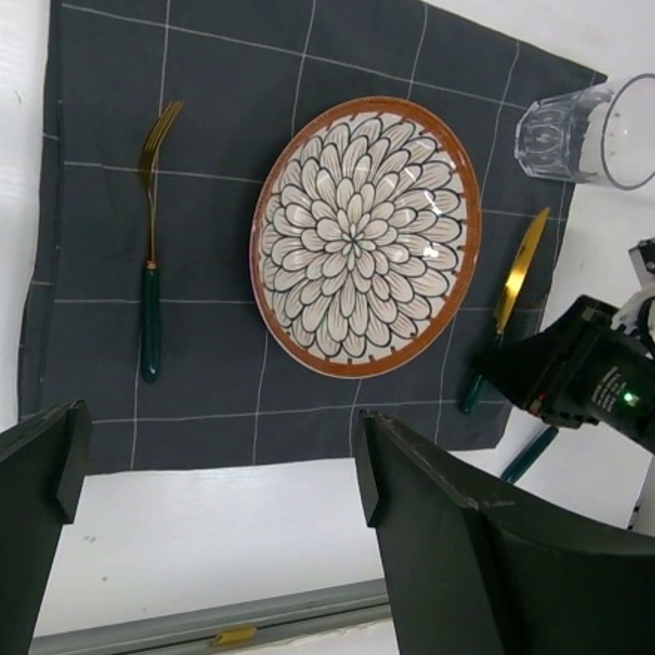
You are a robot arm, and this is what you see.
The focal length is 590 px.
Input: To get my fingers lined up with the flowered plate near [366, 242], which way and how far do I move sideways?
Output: Right by 0.102 metres
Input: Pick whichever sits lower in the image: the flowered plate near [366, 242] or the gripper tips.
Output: The gripper tips
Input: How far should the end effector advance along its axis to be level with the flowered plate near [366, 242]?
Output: 0.282 metres
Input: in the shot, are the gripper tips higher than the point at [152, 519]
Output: Yes
